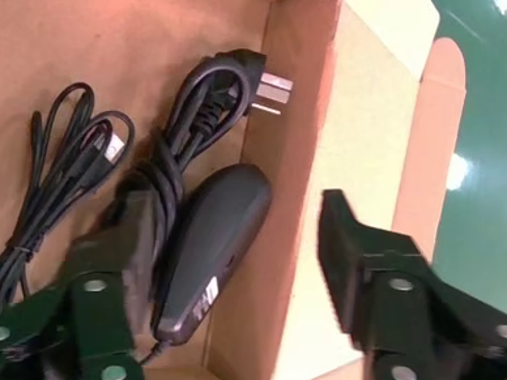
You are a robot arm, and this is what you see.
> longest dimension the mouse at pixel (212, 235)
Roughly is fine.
Roughly 10 cm
